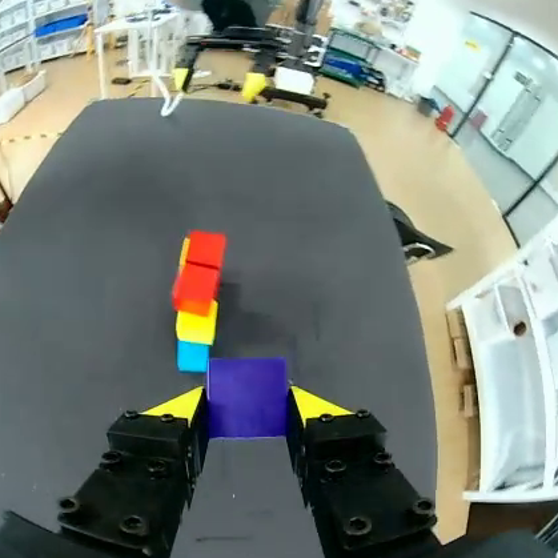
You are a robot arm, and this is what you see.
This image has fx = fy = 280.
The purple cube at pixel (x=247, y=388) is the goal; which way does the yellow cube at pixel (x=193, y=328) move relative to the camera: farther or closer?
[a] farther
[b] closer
[b]
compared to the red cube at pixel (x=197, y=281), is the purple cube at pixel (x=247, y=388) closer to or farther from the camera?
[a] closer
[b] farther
[a]
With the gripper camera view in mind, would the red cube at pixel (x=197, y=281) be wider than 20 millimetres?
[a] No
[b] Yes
[b]
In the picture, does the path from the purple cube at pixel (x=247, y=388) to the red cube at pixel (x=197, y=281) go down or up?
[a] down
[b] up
[b]
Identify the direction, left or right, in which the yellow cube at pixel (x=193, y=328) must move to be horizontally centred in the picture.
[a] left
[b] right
[b]
